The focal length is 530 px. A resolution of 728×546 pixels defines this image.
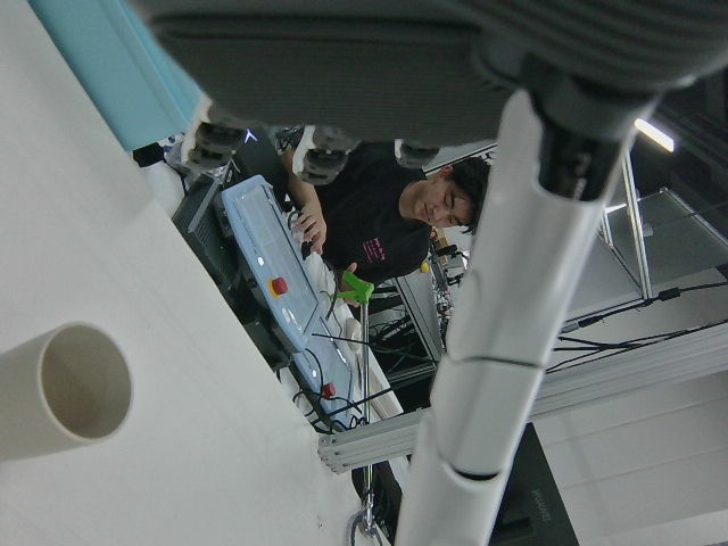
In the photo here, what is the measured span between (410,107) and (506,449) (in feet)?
0.210

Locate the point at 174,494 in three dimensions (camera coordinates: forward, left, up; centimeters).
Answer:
(52.3, 19.0, -22.3)

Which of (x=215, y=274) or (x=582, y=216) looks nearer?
(x=582, y=216)

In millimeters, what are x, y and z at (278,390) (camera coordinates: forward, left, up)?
(801, 134, -183)

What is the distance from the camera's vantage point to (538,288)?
0.265ft

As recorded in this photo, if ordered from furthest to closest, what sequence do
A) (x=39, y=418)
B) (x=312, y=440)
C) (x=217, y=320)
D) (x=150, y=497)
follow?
1. (x=312, y=440)
2. (x=217, y=320)
3. (x=150, y=497)
4. (x=39, y=418)

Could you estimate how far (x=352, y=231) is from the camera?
157.3cm

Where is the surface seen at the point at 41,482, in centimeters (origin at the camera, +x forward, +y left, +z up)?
(39.6, 24.5, -16.0)

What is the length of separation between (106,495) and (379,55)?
0.487m

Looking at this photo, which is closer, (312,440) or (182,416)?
(182,416)

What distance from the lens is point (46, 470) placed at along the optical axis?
40.2cm

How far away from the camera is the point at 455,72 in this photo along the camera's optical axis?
78 millimetres

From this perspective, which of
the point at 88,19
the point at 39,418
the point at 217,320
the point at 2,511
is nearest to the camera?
the point at 39,418

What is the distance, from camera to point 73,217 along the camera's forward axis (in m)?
0.519

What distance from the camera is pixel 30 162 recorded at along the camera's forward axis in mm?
489

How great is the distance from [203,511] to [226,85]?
22.43 inches

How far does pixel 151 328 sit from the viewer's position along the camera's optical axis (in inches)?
22.66

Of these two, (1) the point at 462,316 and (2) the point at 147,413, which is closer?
(1) the point at 462,316

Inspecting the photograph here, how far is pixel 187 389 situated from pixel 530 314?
1.895 feet

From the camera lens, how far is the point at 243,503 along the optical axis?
0.626 meters

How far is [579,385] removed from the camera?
76.7 centimetres

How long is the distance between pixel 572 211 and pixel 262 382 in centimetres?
73.2

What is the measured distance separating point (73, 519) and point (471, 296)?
0.449 meters
